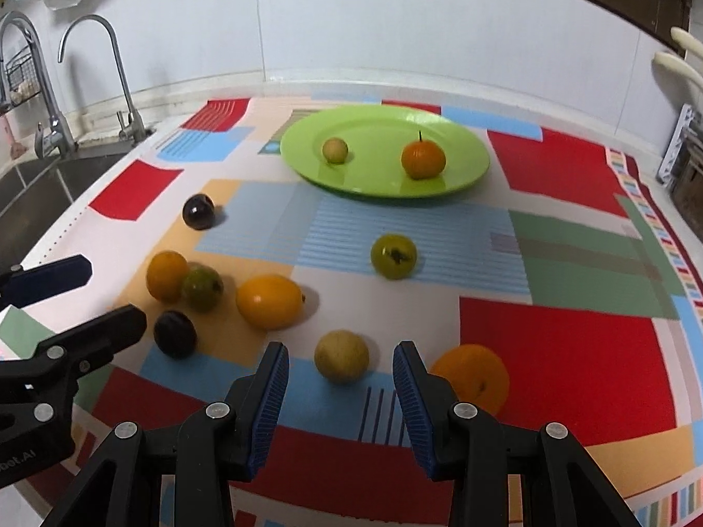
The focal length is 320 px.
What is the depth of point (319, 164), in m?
0.294
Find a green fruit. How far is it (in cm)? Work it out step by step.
Pixel: (392, 252)
Opposite edges: (370, 256), (417, 256)
Size in pixels = 417 - 370 = 47 px
Real size ≈ 2.9 cm
Distance from the camera = focal length * real size / size in pixels = 320 * 2.9 / 47 = 19.7 cm
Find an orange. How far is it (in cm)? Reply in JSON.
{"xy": [475, 372], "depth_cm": 12.5}
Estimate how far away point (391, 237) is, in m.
0.199
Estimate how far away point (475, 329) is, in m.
0.179
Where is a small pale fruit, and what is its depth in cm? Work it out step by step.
Pixel: (342, 357)
Opposite edges: (317, 344), (366, 369)
Size in pixels = sqrt((366 - 317)^2 + (369 - 344)^2) = 55 px
Real size ≈ 2.7 cm
Distance from the camera = focal length * real size / size in pixels = 320 * 2.7 / 55 = 15.7 cm
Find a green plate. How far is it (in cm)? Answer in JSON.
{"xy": [377, 133], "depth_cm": 35.4}
